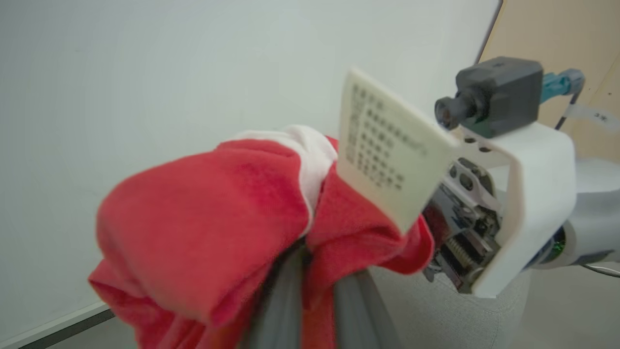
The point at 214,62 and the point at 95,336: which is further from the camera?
point at 95,336

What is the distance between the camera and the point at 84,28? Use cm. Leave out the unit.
32.7

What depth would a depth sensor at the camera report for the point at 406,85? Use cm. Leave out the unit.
99.3

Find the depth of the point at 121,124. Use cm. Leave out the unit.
41.7

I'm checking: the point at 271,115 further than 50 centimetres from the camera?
yep

